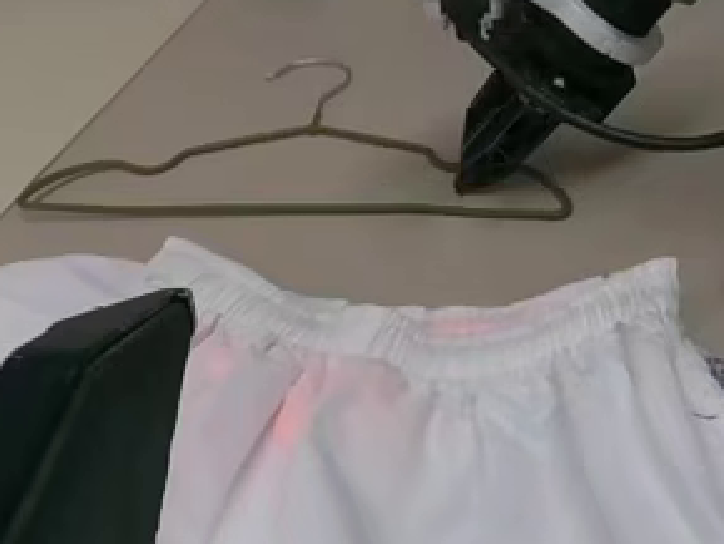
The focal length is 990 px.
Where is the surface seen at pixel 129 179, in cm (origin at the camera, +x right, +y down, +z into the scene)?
(-12.2, -4.8, 52.5)

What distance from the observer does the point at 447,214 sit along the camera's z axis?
0.470 metres

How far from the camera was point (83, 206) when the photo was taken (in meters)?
0.502

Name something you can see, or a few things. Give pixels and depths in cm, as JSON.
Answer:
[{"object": "shorts", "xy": [449, 522], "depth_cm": 31.2}]

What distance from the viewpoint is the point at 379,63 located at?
23.90 inches

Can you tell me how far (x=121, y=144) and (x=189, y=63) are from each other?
0.332 feet

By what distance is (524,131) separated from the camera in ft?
1.512

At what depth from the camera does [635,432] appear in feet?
1.029

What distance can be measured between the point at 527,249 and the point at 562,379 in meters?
0.111

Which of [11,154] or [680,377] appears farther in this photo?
[11,154]

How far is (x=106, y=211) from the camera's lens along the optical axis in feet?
1.645

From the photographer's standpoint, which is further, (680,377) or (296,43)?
(296,43)

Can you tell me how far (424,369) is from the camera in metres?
0.365

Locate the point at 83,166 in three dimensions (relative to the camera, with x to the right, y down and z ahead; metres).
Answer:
(-0.149, -0.056, 0.538)

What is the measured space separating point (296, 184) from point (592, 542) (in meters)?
0.266

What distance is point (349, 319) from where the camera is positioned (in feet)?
1.263

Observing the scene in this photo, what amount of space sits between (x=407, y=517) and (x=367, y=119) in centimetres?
29.0

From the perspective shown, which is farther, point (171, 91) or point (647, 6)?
point (171, 91)
